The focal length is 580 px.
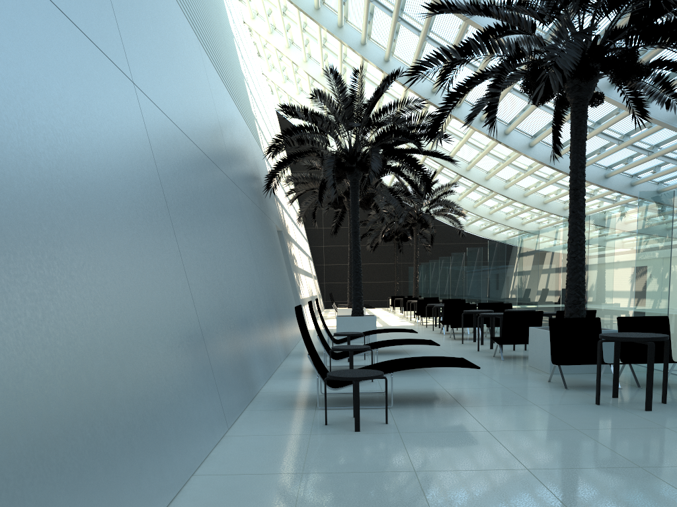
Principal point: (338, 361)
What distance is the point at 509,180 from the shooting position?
25957 mm

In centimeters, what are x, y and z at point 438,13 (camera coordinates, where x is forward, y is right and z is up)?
(825, 142, 497)

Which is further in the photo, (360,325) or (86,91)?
(360,325)

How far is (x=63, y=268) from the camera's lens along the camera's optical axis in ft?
9.79

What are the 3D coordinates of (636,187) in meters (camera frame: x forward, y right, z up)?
(20.08, 10.38, 6.03)

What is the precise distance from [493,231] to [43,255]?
38061 millimetres

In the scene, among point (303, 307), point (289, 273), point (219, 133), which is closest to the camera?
point (219, 133)

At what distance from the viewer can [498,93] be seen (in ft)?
25.5

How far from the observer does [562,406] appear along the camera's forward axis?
6.35 metres

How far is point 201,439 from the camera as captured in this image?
4.64 metres

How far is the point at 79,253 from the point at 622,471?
3.84 metres

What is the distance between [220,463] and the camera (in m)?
4.51

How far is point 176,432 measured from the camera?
4097mm

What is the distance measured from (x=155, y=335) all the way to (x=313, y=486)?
5.11 ft

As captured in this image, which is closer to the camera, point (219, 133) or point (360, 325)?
point (219, 133)

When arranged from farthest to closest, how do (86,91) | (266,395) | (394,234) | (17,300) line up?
(394,234)
(266,395)
(86,91)
(17,300)

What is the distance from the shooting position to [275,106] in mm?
37209

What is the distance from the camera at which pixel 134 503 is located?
3.15 m

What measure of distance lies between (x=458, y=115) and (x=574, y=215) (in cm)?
1260

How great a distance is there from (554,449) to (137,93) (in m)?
4.79

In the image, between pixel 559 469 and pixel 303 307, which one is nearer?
pixel 559 469

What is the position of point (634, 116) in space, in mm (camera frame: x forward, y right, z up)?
(10287, 5280, 4363)

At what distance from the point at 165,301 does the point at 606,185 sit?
64.5 ft
